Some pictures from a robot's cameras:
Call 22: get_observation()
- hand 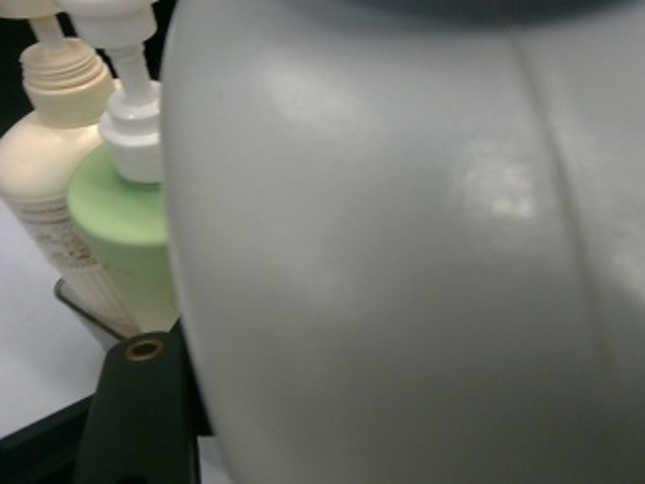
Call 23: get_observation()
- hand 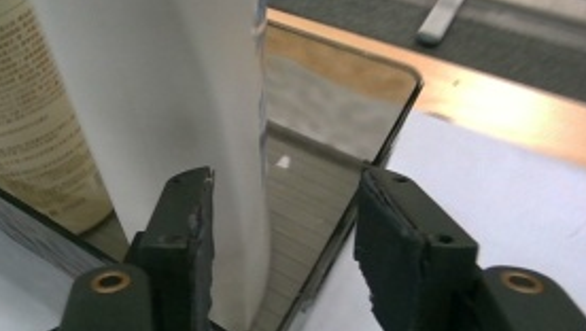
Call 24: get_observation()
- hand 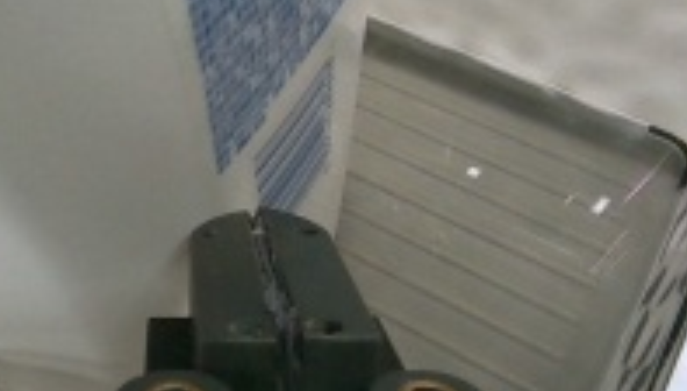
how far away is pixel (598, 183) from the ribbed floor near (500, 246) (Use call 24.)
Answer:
About 31 mm.
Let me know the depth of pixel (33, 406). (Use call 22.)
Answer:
About 307 mm.
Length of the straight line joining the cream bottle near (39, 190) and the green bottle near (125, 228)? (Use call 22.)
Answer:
About 67 mm.
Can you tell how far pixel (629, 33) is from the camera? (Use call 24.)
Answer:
About 195 mm.
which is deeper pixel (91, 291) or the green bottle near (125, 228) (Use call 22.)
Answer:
Pixel (91, 291).
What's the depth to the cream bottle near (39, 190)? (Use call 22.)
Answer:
About 198 mm.
